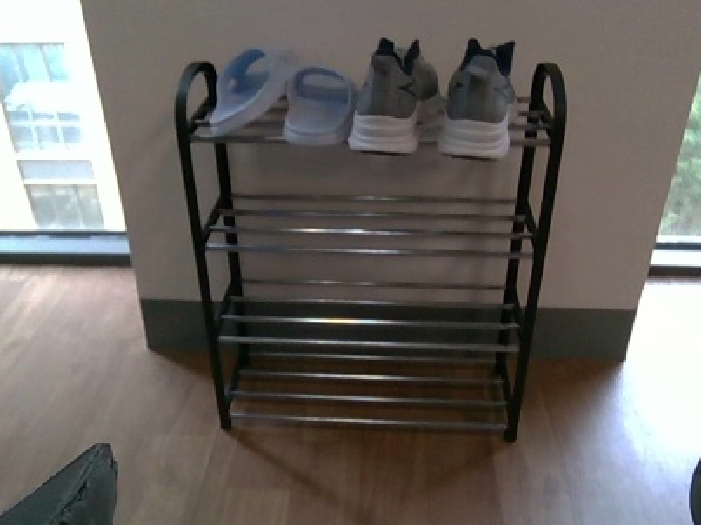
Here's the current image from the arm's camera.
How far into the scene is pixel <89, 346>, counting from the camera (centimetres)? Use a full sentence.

In camera coordinates, pixel <89, 346> has a depth of 133.3 centimetres.

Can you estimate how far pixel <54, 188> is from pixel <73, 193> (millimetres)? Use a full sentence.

Measured point to point, pixel <73, 193> and pixel <54, 188> are 46 millimetres apart.

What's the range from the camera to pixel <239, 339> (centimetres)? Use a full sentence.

From the lens, pixel <239, 339> is about 116.0 centimetres away.

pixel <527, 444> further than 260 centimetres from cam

no

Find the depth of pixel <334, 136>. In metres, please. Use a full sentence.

In this image, the depth of pixel <334, 136> is roughly 0.944 metres.

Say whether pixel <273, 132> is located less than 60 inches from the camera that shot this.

yes

